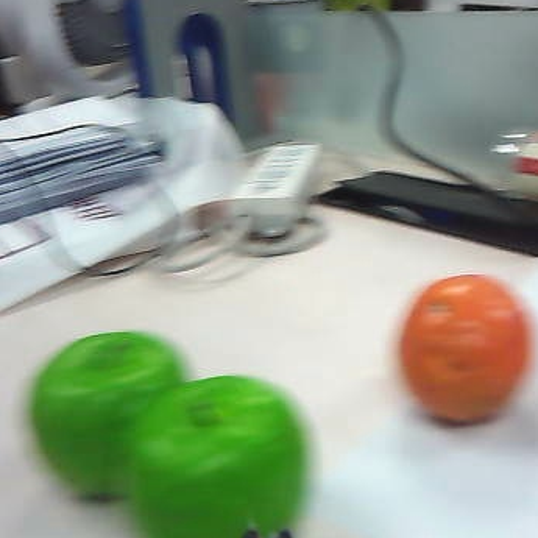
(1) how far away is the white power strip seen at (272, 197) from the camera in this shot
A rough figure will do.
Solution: Approximately 24 inches.
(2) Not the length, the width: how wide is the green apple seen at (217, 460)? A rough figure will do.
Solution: Approximately 3 inches.
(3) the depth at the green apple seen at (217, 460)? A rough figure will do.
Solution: Approximately 11 inches.
